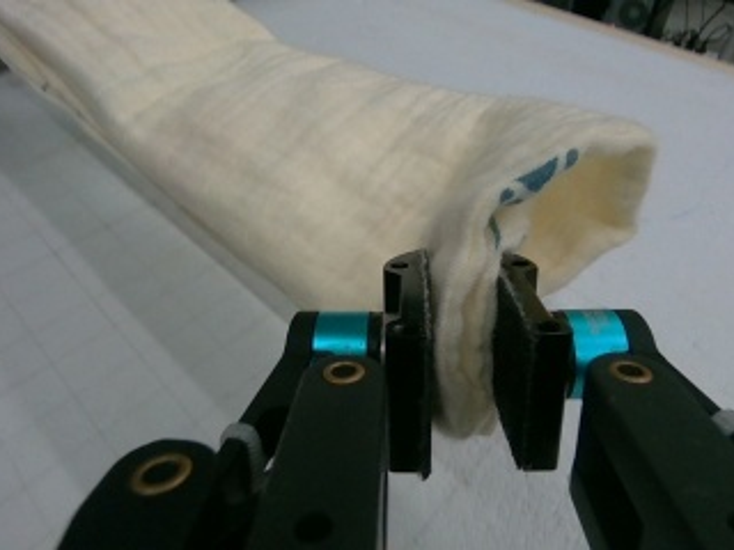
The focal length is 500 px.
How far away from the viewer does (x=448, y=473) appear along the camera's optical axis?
0.157 m

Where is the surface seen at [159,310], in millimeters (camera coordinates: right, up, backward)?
(-83, -14, -208)

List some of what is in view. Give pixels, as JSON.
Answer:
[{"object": "cloth", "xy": [297, 161]}]

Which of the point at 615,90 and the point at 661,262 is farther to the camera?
the point at 615,90

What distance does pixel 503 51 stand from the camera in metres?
0.369

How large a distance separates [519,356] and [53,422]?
0.166 meters

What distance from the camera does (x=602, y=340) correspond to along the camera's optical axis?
7.4 centimetres

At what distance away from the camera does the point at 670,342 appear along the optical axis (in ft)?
0.615

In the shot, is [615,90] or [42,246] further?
[615,90]

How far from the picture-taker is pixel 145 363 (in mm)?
190

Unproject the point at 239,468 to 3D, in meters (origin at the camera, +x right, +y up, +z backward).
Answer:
(-0.015, -0.023, -0.060)

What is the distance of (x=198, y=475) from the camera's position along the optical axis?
0.177 feet

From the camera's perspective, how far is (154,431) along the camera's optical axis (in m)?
0.171

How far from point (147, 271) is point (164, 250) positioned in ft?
0.043

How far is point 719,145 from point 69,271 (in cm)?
34.9

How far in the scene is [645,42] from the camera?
38.3cm

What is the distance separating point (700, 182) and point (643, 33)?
1526 millimetres

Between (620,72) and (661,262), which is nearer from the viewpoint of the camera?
(661,262)
